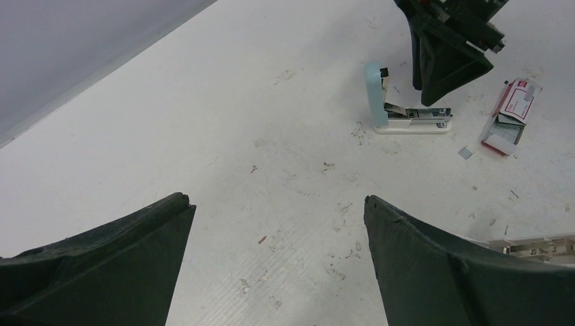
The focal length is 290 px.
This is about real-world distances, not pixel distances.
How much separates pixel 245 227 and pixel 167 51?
0.32 meters

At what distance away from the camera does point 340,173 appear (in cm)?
38.2

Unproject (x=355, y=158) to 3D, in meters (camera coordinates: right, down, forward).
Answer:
(0.093, -0.011, 0.390)

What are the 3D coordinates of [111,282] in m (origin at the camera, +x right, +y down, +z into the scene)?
(-0.049, 0.033, 0.082)

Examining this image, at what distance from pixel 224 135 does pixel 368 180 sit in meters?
0.20

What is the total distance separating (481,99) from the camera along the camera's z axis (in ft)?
1.39

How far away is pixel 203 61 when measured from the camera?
0.46m

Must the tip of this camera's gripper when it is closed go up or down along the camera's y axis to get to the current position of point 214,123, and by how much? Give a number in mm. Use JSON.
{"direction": "up", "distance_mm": 77}

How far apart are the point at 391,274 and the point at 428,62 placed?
27.4 centimetres

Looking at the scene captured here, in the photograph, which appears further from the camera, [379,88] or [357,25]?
[357,25]

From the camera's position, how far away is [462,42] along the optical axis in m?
0.28

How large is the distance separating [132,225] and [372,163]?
0.33 m

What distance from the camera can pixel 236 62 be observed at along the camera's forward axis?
1.513 feet

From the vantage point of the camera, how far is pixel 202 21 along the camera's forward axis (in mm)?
498

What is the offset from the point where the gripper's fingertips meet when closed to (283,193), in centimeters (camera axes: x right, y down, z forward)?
(0.2, 1.7, 22.3)

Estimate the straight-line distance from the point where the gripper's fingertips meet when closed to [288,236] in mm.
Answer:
212

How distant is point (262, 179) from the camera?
380 millimetres

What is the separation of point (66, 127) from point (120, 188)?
0.456ft

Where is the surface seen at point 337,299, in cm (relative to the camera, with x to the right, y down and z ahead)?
(5.7, 14.5, 32.1)

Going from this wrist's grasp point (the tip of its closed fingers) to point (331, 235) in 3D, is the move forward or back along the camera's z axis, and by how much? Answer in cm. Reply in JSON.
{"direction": "forward", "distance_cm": 20.0}

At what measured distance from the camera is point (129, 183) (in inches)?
15.06

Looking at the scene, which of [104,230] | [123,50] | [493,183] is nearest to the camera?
[104,230]

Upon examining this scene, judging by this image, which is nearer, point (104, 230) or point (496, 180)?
point (104, 230)

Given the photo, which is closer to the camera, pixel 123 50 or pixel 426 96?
pixel 426 96

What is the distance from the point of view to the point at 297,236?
1.149ft

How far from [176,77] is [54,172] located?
212 millimetres

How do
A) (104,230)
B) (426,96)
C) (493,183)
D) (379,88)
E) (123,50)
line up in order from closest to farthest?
(104,230) < (379,88) < (426,96) < (493,183) < (123,50)
